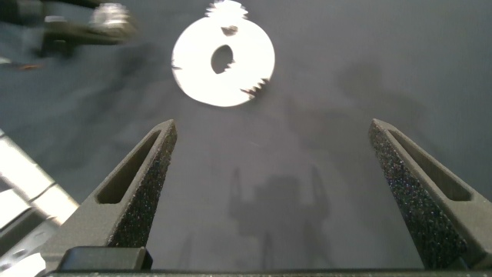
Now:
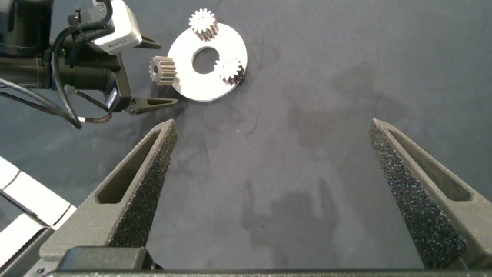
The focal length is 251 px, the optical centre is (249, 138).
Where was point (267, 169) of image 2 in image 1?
[277, 191]
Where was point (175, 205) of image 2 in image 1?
[173, 211]
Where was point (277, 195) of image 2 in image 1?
[284, 220]
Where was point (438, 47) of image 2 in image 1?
out of view
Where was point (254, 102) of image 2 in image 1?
[275, 115]
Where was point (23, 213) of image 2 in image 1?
[9, 188]
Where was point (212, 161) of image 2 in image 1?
[219, 172]
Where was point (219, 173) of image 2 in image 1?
[225, 186]
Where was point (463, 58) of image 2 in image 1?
out of view
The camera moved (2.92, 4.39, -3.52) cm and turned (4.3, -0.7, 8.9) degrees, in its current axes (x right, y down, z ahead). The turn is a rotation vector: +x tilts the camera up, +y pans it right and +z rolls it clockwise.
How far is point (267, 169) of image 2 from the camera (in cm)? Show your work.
In image 1: (277, 191)
Lens distortion: small
With the camera's turn undone = (277, 191) rotated by (-4.3, 0.7, -8.9) degrees = (290, 206)
Disparity in y = 206 - 169 = 37 px
Pixels from centre = 206 - 138 = 68 px
Depth = (focal length * move down - pixels from centre * move ahead) / disparity = (251 * 4.39 - 68 * (-3.52)) / 37 = (1101.89 - (-239.36)) / 37 = 1341.25 / 37 = 36.2 cm
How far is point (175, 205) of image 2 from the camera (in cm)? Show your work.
In image 1: (173, 211)
Lens distortion: small
With the camera's turn undone = (173, 211) rotated by (-4.3, 0.7, -8.9) degrees = (188, 243)
Disparity in y = 243 - 205 = 38 px
Pixels from centre = 243 - 138 = 105 px
Depth = (focal length * move down - pixels from centre * move ahead) / disparity = (251 * 4.39 - 105 * (-3.52)) / 38 = (1101.89 - (-369.6)) / 38 = 1471.49 / 38 = 38.7 cm
